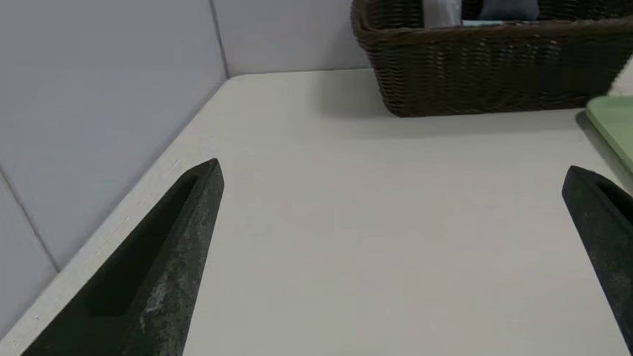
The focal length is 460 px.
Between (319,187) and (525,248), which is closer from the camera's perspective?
(525,248)

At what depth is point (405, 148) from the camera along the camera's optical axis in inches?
17.07

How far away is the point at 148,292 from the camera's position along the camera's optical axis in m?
0.080

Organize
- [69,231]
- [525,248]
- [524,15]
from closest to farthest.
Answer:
[525,248]
[69,231]
[524,15]

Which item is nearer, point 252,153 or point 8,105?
point 8,105

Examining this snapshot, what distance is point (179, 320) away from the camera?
9.2cm

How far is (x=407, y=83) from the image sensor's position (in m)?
0.464

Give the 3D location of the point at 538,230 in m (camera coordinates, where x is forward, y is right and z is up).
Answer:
(0.309, 0.156, -0.037)

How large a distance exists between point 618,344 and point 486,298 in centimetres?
7.1

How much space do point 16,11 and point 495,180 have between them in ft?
1.174

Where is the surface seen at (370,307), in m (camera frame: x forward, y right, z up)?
(0.270, 0.033, -0.077)

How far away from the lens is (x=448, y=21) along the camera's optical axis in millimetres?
464

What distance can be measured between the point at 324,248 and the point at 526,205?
15.5 cm

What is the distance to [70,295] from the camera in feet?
1.031

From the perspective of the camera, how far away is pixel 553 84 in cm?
44.6

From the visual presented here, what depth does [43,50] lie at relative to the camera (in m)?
0.331

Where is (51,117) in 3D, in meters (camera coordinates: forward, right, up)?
(0.338, -0.184, 0.042)

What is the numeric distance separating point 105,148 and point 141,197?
0.050 metres

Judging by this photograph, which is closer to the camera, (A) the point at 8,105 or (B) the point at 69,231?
(A) the point at 8,105

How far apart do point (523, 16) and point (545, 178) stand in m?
0.205

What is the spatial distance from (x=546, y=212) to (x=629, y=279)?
0.260 metres

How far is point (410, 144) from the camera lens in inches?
17.25

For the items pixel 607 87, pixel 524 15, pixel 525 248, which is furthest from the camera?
pixel 524 15
